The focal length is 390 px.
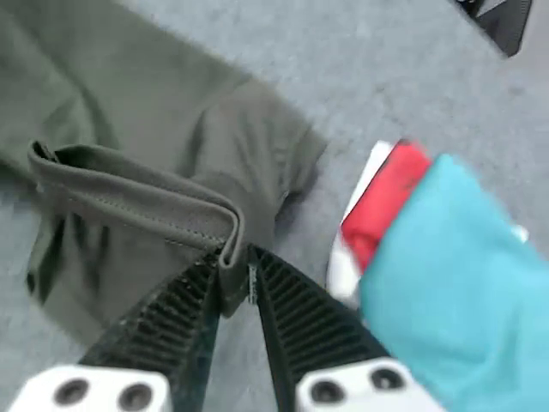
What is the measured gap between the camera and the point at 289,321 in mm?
98

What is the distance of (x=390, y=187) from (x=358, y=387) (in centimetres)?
23.4

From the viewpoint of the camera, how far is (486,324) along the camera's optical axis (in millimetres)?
260

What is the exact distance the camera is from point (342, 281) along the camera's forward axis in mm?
279

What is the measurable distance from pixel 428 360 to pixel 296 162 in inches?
6.05

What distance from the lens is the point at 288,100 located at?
1.014 ft

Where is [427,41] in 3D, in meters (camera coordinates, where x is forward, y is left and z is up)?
(0.375, -0.152, 0.152)

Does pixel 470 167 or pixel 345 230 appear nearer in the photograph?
pixel 345 230

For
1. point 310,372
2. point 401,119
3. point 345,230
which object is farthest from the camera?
point 401,119

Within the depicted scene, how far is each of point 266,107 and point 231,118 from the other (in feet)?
0.089

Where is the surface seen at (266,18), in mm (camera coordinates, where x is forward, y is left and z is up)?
(316, 2, 147)

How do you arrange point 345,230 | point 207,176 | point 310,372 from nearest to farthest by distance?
point 310,372
point 207,176
point 345,230

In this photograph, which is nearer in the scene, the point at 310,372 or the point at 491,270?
the point at 310,372

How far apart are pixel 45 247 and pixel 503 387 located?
0.980 ft

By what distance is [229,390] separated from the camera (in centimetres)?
25.8

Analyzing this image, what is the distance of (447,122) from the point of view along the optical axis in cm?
36.4

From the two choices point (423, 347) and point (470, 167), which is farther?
point (470, 167)

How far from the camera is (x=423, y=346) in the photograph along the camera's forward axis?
248 mm

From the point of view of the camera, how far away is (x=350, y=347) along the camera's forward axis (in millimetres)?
89

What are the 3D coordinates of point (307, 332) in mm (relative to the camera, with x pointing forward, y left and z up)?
(94, -9, -32)

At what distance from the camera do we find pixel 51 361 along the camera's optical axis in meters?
0.229

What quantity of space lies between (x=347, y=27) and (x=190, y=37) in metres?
0.142

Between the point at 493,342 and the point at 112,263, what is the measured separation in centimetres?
25.0
